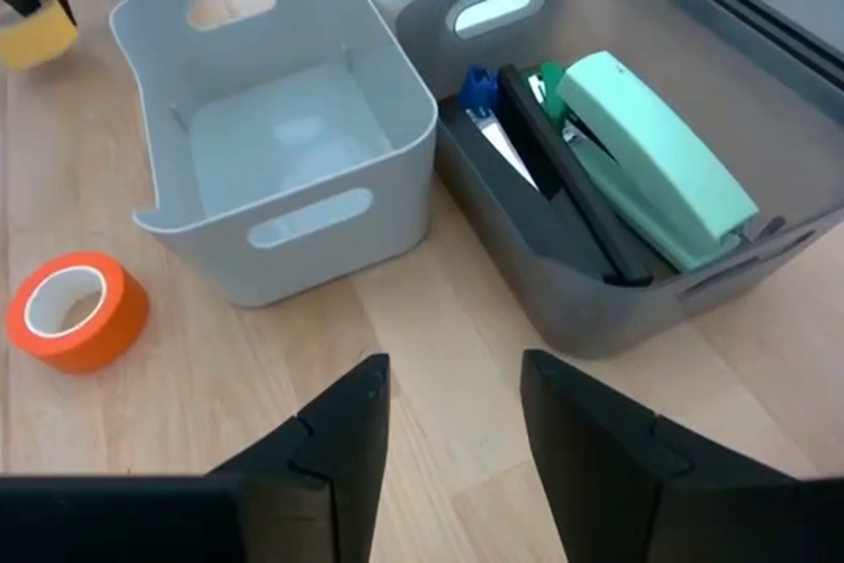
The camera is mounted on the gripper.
the grey bin located at (638, 297) forward separation from the gripper tips along the gripper's pointing direction:
61 millimeters
side shift to align with the grey bin located at (638, 297):
Right by 67 millimeters
